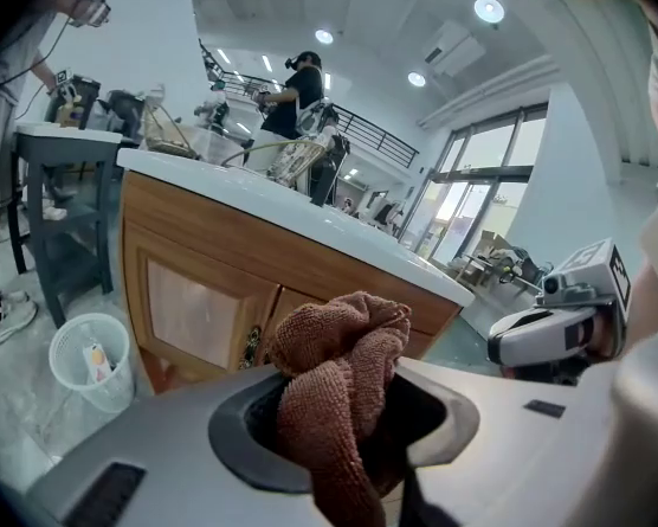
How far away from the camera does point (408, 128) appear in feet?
14.105

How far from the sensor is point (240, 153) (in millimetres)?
626

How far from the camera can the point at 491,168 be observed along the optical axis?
241.3 centimetres

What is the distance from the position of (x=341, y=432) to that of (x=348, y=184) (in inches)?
214.35

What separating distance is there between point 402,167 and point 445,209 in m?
2.064

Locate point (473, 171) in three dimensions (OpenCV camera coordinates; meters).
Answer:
(2.956, -1.961, 2.830)

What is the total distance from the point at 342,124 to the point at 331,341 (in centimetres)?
588.4

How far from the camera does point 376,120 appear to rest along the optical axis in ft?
13.997

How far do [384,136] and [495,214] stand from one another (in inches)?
149.83

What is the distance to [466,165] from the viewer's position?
314.5 cm

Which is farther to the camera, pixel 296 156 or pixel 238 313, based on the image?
pixel 296 156

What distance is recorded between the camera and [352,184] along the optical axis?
194.02 inches

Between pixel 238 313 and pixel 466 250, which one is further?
pixel 466 250

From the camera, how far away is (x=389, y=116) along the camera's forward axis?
4.190 metres

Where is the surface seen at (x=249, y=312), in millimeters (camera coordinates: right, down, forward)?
(-116, 69, 243)

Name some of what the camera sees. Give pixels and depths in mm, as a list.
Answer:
- cloth [336,372]: 72 mm

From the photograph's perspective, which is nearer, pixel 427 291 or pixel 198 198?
pixel 198 198

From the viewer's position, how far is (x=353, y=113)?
4.235 metres
